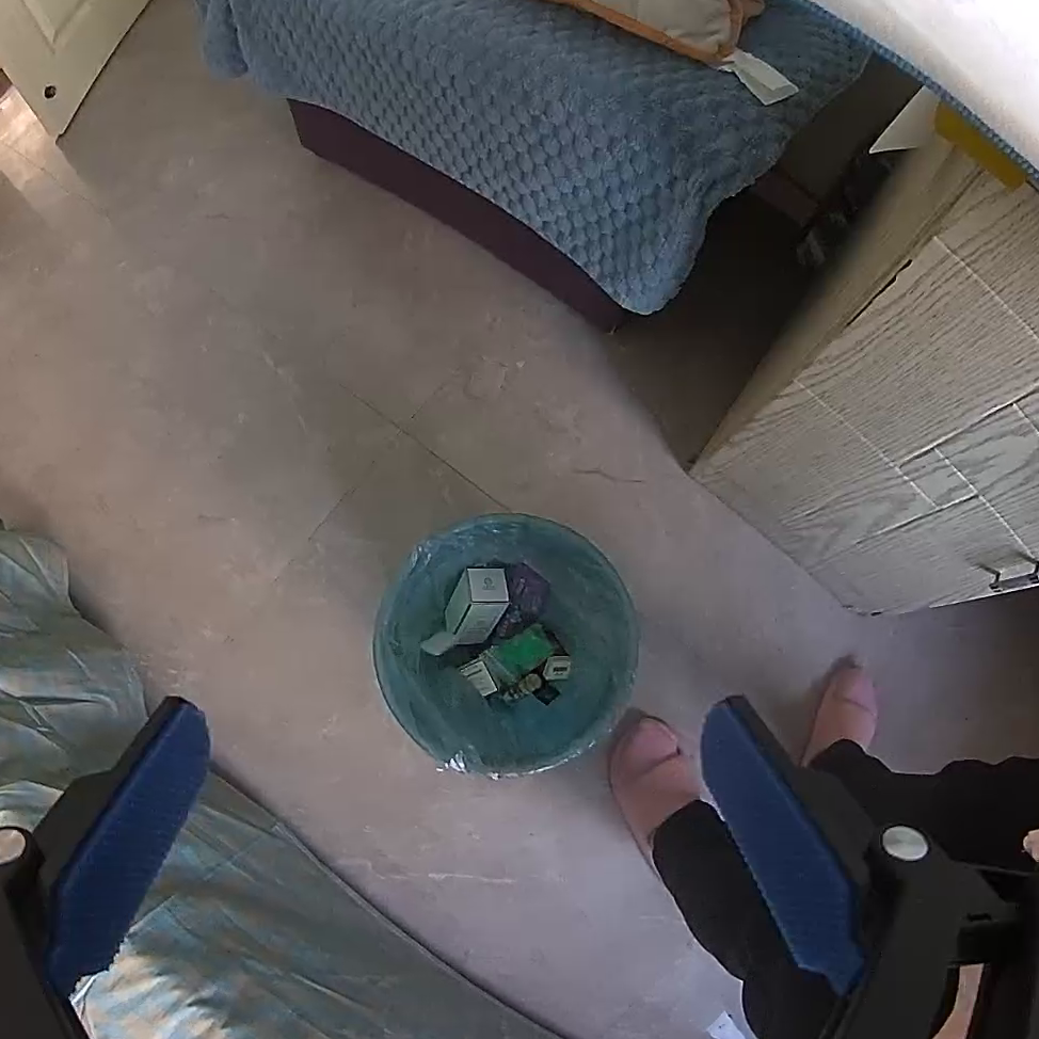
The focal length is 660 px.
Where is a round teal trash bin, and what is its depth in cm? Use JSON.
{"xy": [395, 641], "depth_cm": 59.2}
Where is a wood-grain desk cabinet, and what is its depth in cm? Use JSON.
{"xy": [976, 428], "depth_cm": 39.2}
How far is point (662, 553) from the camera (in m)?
0.866
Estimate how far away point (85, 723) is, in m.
0.621
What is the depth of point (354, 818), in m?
0.806
